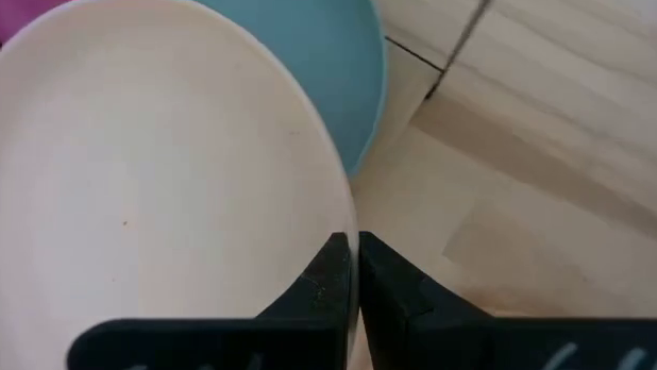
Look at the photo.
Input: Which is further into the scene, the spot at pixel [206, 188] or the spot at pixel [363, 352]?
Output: The spot at pixel [363, 352]
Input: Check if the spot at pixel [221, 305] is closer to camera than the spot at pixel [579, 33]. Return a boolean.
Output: True
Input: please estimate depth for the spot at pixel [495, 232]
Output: 9.2 in
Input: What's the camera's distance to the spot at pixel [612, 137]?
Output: 8.6 in
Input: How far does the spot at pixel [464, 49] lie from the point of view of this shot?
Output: 9.0 in
